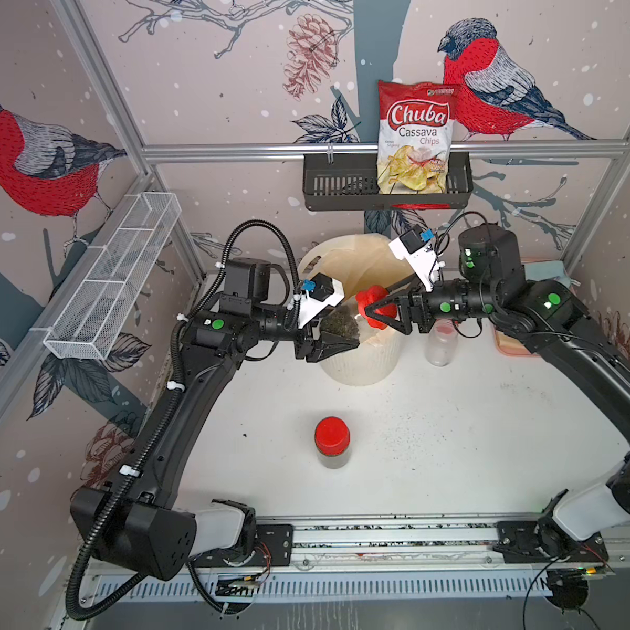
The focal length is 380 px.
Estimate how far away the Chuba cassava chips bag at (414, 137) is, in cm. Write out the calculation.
Actual size ≈ 17.0 cm
Edge pixels: (377, 137), (451, 137)
Size in the image = 451 - 377 = 74 px
Depth = focal length × actual size / size in the image = 380 × 17.0 / 74 = 87.3 cm
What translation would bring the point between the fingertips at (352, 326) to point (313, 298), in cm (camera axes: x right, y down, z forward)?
-5.5, -4.8, -10.2
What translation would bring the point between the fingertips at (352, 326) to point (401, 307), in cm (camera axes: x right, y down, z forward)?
7.4, -3.5, -12.4
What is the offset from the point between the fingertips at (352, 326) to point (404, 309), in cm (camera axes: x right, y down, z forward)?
7.7, -3.2, -12.7
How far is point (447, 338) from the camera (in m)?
0.95
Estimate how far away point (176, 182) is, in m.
1.04
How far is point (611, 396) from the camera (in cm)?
43.2
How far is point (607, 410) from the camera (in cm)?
44.5
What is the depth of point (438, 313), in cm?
55.5
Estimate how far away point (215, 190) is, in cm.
106.7
